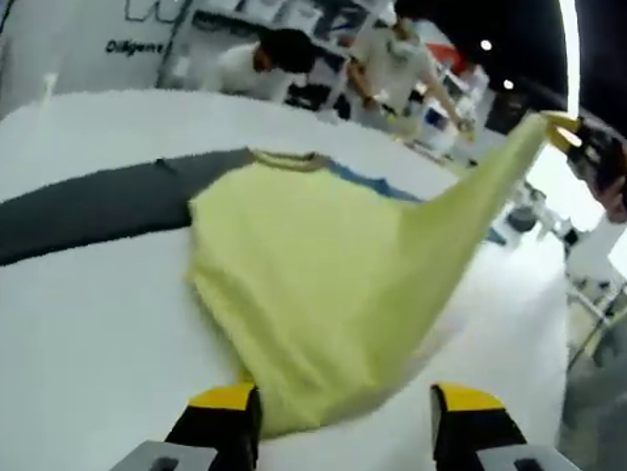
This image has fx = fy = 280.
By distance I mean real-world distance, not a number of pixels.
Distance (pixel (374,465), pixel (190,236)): 20.3 centimeters.
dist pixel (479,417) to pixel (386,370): 8.3 centimeters.
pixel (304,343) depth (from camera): 14.5 centimeters.
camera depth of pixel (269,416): 11.0 centimeters.
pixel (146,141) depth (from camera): 32.6 centimeters.
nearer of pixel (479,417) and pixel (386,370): Pixel (479,417).
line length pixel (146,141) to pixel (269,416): 37.6 centimeters.
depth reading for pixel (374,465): 10.8 centimeters.
